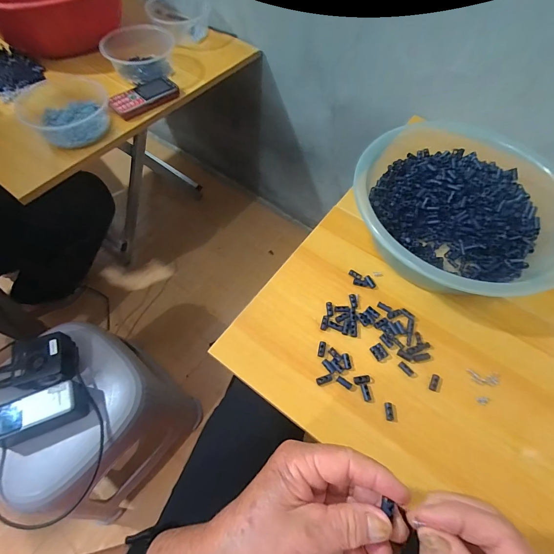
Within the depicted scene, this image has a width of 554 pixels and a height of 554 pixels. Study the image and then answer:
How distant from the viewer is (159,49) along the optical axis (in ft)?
2.19

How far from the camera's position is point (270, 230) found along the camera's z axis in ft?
3.41

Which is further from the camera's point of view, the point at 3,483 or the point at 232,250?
the point at 232,250

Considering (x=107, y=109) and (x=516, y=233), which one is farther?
(x=107, y=109)

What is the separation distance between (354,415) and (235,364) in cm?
14.5

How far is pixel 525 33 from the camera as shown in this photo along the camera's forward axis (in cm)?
46.0

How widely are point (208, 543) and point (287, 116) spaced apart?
818 mm

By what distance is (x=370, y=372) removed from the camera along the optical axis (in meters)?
0.38

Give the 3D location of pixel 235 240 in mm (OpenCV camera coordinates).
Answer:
(-131, -116, 1026)

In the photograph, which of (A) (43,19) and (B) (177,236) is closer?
(A) (43,19)

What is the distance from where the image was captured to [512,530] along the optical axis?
171 mm

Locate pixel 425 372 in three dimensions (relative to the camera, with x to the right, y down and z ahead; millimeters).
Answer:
(173, 112, 376)

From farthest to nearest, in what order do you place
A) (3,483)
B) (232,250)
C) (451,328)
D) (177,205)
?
(177,205)
(232,250)
(3,483)
(451,328)

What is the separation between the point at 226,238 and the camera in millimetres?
1037

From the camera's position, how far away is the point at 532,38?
0.46 metres

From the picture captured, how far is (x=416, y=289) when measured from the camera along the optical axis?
0.43 metres

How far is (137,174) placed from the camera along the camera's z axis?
32.76 inches

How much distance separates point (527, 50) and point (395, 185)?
0.904 ft

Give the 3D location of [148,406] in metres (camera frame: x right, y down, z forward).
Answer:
(-0.226, 0.226, 0.566)

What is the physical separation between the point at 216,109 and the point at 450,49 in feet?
2.10

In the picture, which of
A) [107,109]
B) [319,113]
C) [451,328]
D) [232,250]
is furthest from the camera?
[232,250]

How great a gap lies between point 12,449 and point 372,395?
531mm

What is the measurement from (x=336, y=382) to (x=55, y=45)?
0.83m
